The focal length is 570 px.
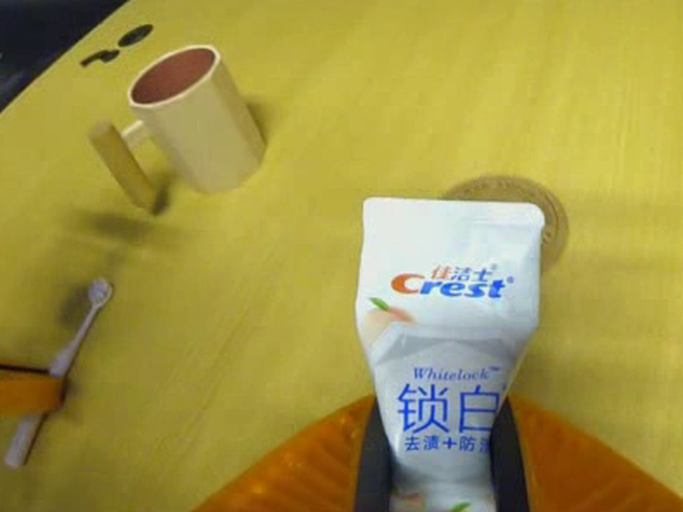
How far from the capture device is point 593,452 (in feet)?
0.376

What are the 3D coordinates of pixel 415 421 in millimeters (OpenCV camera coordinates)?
(17, 47, 132)

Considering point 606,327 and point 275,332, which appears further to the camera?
point 275,332

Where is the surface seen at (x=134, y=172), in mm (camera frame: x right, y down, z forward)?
(-161, -66, 404)

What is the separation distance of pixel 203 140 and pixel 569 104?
0.927 feet

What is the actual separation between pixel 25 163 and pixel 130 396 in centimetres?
36.4

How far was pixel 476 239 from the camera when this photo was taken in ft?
0.466

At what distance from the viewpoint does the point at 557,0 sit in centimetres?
47.6

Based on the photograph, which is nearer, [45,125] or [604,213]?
[604,213]

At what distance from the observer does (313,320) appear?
0.340 metres

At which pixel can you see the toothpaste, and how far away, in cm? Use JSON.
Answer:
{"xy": [446, 303], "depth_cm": 13.9}

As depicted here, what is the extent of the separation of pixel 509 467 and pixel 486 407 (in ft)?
0.073

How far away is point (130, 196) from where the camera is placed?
418 mm

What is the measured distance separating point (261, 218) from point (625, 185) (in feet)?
0.842

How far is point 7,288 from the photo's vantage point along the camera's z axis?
0.437 metres

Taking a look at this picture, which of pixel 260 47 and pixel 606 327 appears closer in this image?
pixel 606 327

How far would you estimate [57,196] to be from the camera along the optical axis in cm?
49.3

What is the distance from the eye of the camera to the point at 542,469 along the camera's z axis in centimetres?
11.1
